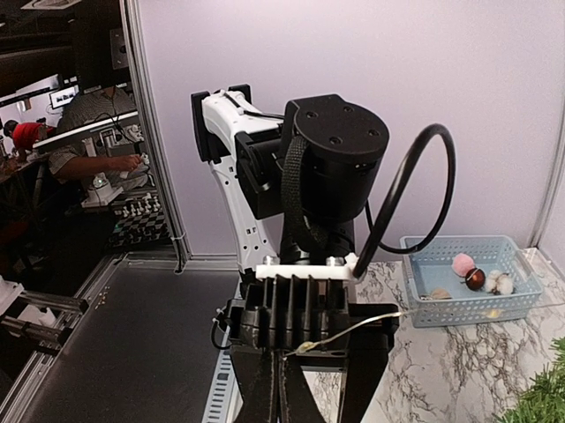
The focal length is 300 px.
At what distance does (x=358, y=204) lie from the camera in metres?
0.18

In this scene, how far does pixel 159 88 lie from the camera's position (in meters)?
0.60

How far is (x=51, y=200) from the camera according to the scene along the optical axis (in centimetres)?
290.2

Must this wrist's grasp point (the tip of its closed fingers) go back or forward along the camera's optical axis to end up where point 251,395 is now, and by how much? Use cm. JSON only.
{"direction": "back", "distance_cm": 2.7}

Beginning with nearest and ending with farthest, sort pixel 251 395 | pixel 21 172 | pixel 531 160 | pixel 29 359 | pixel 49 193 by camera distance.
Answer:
pixel 251 395 → pixel 29 359 → pixel 531 160 → pixel 21 172 → pixel 49 193

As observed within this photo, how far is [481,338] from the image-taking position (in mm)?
456

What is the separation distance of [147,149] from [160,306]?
1.182 ft

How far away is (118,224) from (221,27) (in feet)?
2.50

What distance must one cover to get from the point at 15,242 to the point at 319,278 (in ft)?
10.87

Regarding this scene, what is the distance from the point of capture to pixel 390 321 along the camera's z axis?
15.2 cm

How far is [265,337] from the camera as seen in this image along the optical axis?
91 millimetres

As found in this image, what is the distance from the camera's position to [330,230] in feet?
0.66

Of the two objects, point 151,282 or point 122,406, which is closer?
point 122,406

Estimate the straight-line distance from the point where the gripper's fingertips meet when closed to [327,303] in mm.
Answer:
26

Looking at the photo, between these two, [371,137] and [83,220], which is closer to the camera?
[371,137]

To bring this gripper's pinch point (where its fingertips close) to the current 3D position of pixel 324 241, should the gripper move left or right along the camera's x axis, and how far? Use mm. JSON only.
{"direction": "right", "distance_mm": 31}

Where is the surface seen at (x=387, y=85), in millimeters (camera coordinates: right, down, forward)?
(230, -253, 561)

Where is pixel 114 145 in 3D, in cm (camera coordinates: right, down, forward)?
(-47.7, -18.9, 80.6)

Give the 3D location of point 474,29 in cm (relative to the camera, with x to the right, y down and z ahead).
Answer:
(42.6, -38.4, 47.2)

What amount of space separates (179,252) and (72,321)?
1.108 feet

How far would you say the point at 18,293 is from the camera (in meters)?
0.64

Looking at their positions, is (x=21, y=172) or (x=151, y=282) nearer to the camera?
(x=151, y=282)

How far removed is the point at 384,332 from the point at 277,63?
0.55m

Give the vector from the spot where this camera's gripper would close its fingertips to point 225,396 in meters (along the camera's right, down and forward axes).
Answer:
(-0.083, 0.260, 0.344)

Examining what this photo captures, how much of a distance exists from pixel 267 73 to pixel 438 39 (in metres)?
0.37

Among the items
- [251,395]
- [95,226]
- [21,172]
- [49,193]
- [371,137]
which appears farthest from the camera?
[49,193]

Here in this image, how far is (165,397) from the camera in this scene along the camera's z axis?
43.4 centimetres
